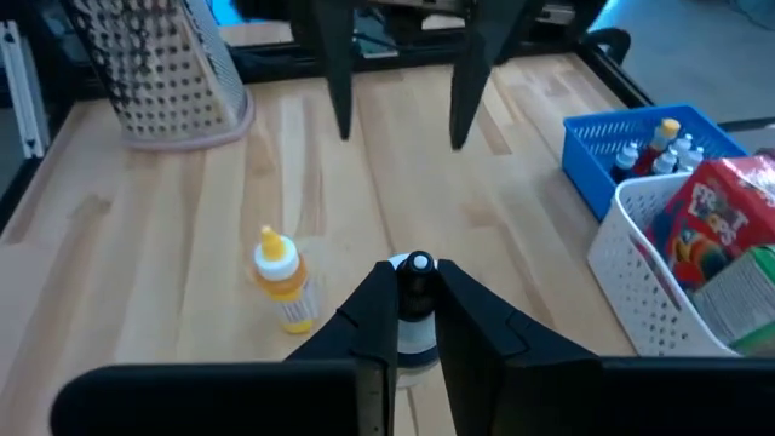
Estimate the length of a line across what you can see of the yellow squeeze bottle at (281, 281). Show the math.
Physical size ≈ 3.0 cm
Edges: (266, 290), (304, 268)
Size in pixels = √((304 - 266)² + (290 - 268)²) = 44 px
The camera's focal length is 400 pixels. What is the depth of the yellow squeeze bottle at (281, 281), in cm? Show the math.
Distance = focal length × physical size / size in pixels = 400 × 3.0 / 44 = 27.3 cm
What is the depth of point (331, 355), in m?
0.060
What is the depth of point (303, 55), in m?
0.566
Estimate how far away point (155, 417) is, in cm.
3.7
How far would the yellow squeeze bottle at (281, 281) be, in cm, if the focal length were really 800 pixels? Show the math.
Distance = focal length × physical size / size in pixels = 800 × 3.0 / 44 = 54.5 cm
